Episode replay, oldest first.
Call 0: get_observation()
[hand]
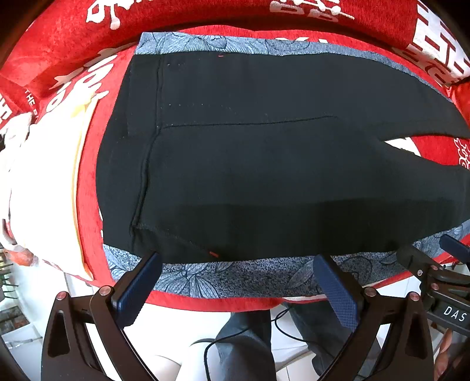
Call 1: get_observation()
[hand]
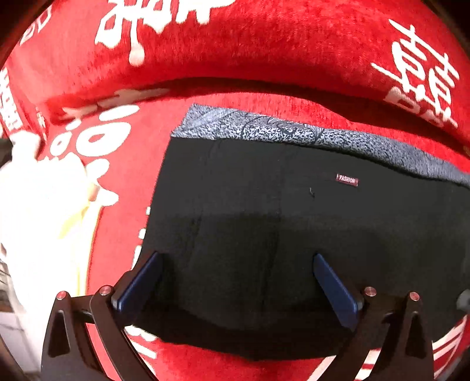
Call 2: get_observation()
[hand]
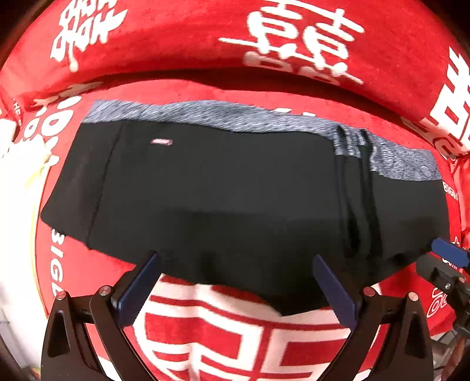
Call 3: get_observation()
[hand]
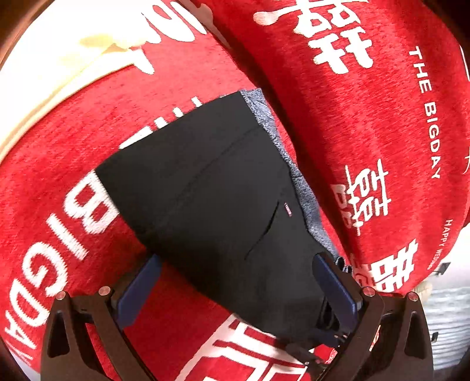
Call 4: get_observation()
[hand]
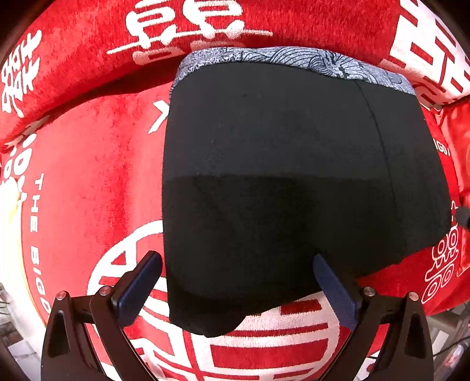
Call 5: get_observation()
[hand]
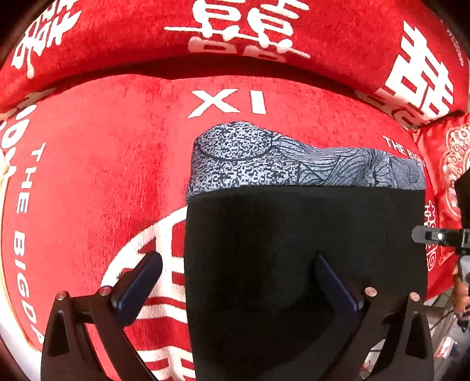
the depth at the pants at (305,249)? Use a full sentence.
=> The estimated depth of the pants at (305,249) from the camera is 8.9 centimeters.
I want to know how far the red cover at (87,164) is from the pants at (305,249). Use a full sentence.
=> The distance from the red cover at (87,164) to the pants at (305,249) is 22.4 centimeters.
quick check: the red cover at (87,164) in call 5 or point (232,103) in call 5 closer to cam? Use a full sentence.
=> Depth-wise, of the red cover at (87,164) in call 5 and point (232,103) in call 5, the nearer is the red cover at (87,164) in call 5.
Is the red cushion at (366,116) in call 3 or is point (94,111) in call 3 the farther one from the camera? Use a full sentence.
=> Comparing point (94,111) in call 3 and the red cushion at (366,116) in call 3, the more distant object is the red cushion at (366,116) in call 3.
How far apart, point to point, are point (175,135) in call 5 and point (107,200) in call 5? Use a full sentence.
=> The real-world distance between point (175,135) in call 5 and point (107,200) in call 5 is approximately 11.3 centimeters.
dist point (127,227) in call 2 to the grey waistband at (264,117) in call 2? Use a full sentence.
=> The Euclidean distance from point (127,227) in call 2 to the grey waistband at (264,117) in call 2 measures 18.8 centimeters.
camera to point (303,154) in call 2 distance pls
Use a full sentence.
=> Relative to the camera, point (303,154) in call 2 sits at a depth of 18.0 centimeters.
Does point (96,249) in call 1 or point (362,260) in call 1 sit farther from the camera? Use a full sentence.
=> Between point (96,249) in call 1 and point (362,260) in call 1, the more distant from the lens is point (96,249) in call 1.
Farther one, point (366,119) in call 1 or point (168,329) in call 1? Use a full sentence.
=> Out of point (366,119) in call 1 and point (168,329) in call 1, the one further from the camera is point (366,119) in call 1.
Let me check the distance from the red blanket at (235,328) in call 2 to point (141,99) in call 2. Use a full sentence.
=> The distance from the red blanket at (235,328) in call 2 to point (141,99) in call 2 is 32.9 centimeters.
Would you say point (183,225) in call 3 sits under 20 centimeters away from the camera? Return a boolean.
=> true
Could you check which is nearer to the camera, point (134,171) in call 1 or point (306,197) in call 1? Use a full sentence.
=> Of point (134,171) in call 1 and point (306,197) in call 1, the shallower in depth is point (306,197) in call 1.
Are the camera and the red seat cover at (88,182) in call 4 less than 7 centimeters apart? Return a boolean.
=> false
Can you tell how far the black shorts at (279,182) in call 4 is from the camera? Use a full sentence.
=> The camera is separated from the black shorts at (279,182) in call 4 by 9.9 centimeters.
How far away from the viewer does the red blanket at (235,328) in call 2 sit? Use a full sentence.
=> The red blanket at (235,328) in call 2 has a depth from the camera of 15.7 centimeters.
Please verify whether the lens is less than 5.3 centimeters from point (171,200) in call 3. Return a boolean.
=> false
